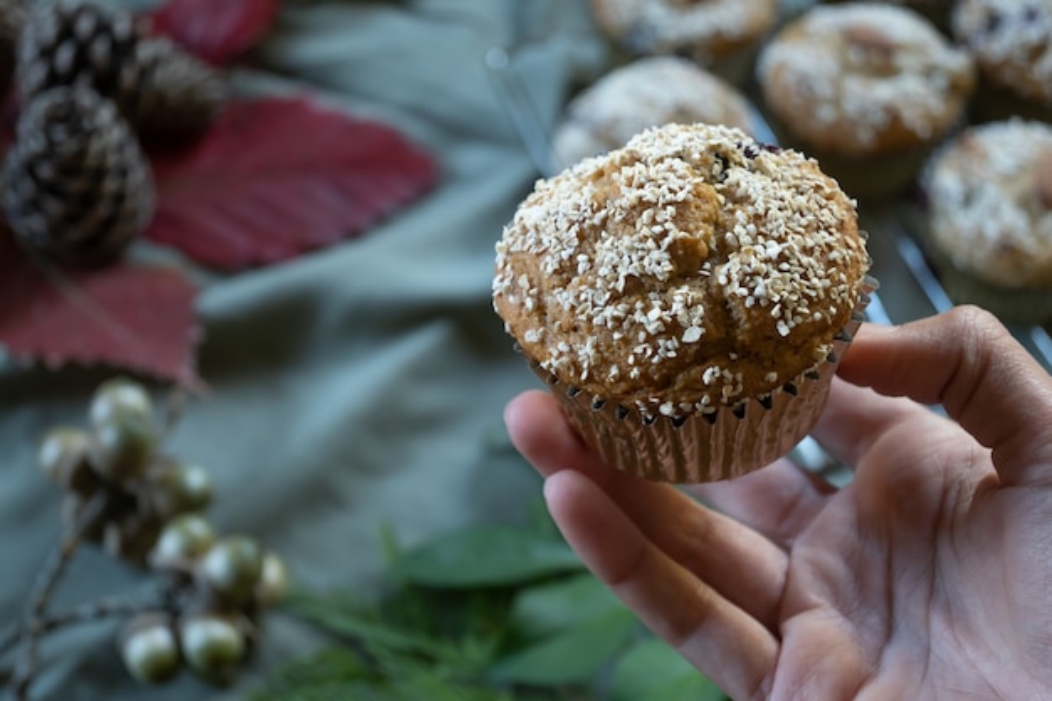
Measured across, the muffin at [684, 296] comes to 7 centimetres.
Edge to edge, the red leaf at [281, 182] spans 5 centimetres.
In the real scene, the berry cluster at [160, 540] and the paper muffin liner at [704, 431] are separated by 16 centimetres, point to point.
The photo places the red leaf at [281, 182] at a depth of 53 centimetres.
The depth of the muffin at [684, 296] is 35 centimetres.
